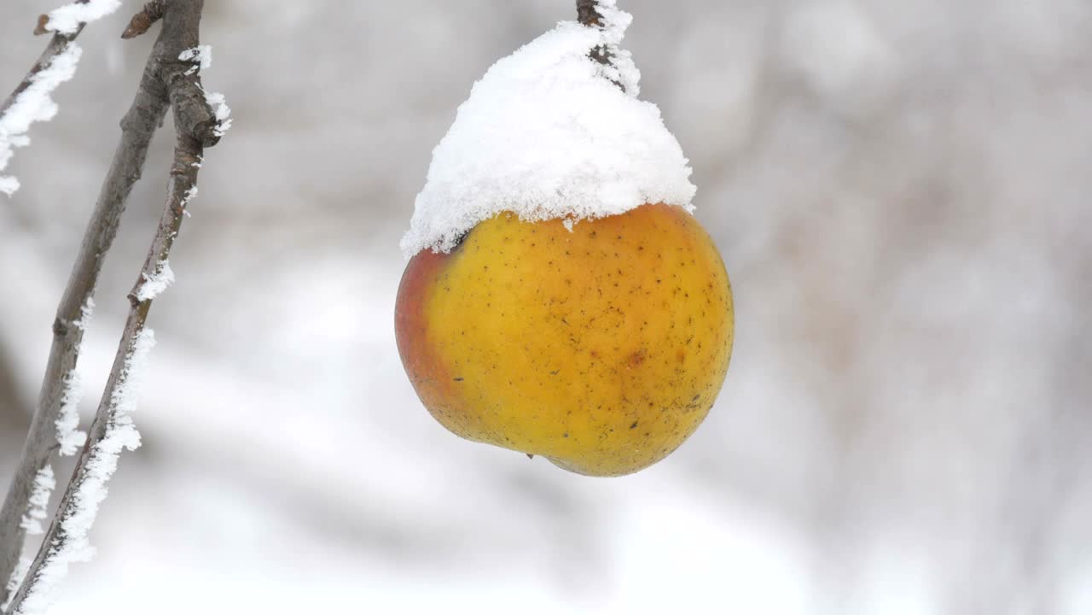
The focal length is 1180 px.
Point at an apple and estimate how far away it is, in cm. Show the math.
Location: (572, 335)
Opposite edges: (398, 338), (729, 331)
Size in the image = √((729 − 398)² + (338 − 331)²) = 331 px
Physical size ≈ 7.0 cm
Depth = focal length × physical size / size in the image = 1180 × 7.0 / 331 = 25.0 cm
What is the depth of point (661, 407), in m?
0.252
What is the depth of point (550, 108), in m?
0.258
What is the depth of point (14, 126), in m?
0.220
